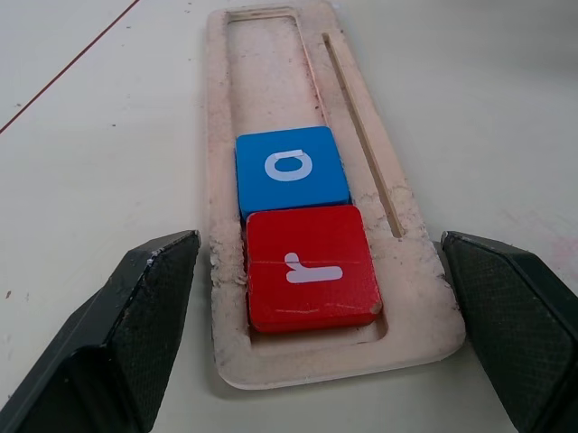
what depth is point (142, 320) at
Roughly is fine.

3 inches

Which is further into the scene, point (509, 230) or point (332, 75)?

point (332, 75)

which one is more distant point (452, 420) or point (147, 211)

point (147, 211)

Quick one: depth of point (207, 400)? Roughly is fine.

3 inches

Tell me how far into the scene point (216, 398) sits, measured from the camera. Roughly is fine.

3 inches

Estimate the real-world distance between point (147, 211) and point (142, 320). Roughly is fine.

2 inches

